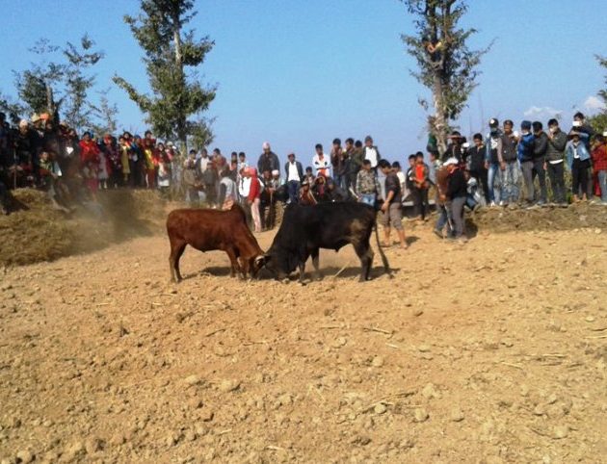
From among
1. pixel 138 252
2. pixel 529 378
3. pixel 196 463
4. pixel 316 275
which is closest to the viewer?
pixel 196 463

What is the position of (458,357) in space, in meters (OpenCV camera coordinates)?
(1.70, 1.38, 7.21)

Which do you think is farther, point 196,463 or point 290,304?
point 290,304

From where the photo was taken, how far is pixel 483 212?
15.3m

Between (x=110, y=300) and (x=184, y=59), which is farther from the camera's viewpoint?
(x=184, y=59)

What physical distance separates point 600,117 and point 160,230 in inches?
625

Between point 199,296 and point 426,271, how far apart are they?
3.92m

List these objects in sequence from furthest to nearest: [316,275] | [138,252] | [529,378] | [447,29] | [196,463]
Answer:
1. [447,29]
2. [138,252]
3. [316,275]
4. [529,378]
5. [196,463]

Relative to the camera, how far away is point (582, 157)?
14.3 metres

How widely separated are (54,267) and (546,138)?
1038 cm

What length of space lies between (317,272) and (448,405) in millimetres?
5581

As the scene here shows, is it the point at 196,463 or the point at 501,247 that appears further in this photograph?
the point at 501,247

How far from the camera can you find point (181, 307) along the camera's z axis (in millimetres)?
8969

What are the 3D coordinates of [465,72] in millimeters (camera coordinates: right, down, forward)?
(4730, -4646, 19156)

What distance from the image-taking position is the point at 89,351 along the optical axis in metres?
7.57

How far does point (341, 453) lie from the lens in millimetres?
5605

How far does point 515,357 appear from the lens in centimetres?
715

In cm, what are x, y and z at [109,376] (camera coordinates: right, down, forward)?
(-206, 154, 699)

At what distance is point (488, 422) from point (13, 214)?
435 inches

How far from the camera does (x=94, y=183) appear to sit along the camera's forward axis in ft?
54.9

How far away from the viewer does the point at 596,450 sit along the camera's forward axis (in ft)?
17.9

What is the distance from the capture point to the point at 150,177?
1922cm

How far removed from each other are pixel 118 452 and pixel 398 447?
2.42m
